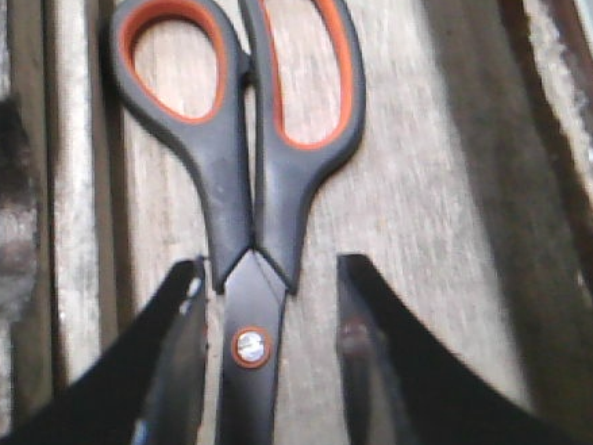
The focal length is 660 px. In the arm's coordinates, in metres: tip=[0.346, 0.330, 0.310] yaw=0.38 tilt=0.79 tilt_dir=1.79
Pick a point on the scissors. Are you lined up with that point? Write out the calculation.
Scissors: at (254, 240)
Going straight down, the gripper lands at: (236, 345)
Gap right in the image ≈ 0.005 m
Gap up in the image ≈ 0.027 m
Image right, in the arm's axes = (cos(yaw), sin(yaw)) = (cos(0.38), sin(0.38)) = (0.929, 0.371)
Image up, in the arm's axes = (-sin(yaw), cos(yaw)) = (-0.371, 0.929)
Move = gap right * image right + gap up * image up = 0.005 * (0.929, 0.371) + 0.027 * (-0.371, 0.929) = (-0.005, 0.027) m
Goal = tip + move = (0.346, 0.330) + (-0.005, 0.027) = (0.341, 0.357) m
Distance to move = sqrt((-0.005)^2 + 0.027^2) = 0.027 m
Lined up (within 0.02 m)? 0.027 >= 0.02, so no
